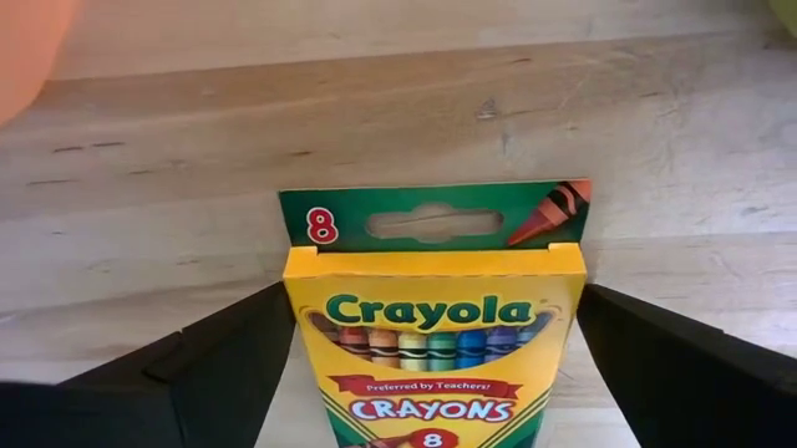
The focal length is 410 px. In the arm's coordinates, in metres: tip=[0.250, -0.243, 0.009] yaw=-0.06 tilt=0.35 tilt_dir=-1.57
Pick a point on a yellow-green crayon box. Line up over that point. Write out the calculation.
Yellow-green crayon box: pixel (435, 336)
Spot straight below the gripper: (439, 299)
Gap right in the image ≈ -0.002 m
Gap up in the image ≈ -0.001 m
Image right, in the arm's axes = (cos(yaw), sin(yaw)) = (cos(-0.06), sin(-0.06)) = (0.998, -0.060)
Image up, in the arm's axes = (-sin(yaw), cos(yaw)) = (0.060, 0.998)
Move = gap right × image right + gap up × image up = -0.002 × (0.998, -0.060) + (-0.001) × (0.060, 0.998) = (-0.002, -0.001) m
Goal = tip + move = (0.250, -0.243) + (-0.002, -0.001) = (0.248, -0.244) m
Distance to move = √((-0.002)² + (-0.001)²) = 0.002 m
Lined up before moving (within 0.02 m)? 0.002 < 0.02, so yes
